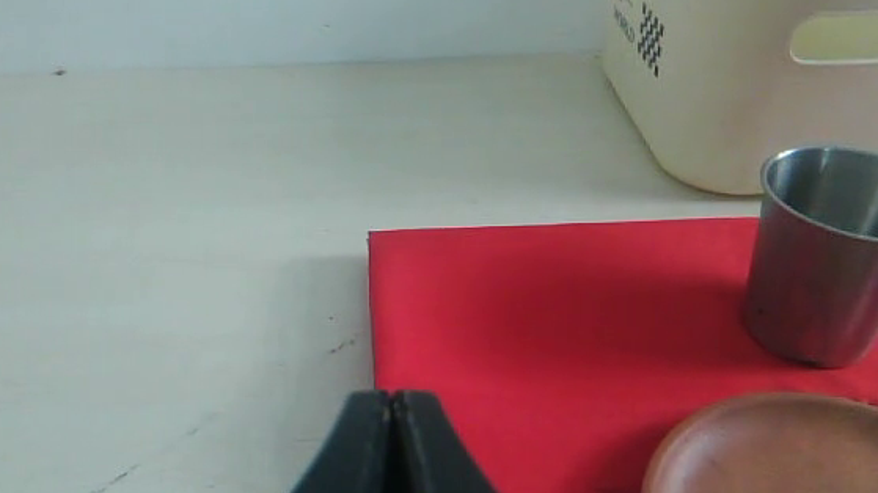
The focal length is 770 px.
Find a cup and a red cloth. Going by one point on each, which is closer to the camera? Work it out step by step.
Cup: at (819, 295), depth ~ 32.6 cm
Red cloth: at (567, 339), depth ~ 36.6 cm
Comparison: 32.6 < 36.6
Closer to the camera: cup
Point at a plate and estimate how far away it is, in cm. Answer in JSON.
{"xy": [770, 489], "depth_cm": 28.9}
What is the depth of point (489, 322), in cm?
37.6
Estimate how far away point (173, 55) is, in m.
0.65
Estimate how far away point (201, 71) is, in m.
0.66
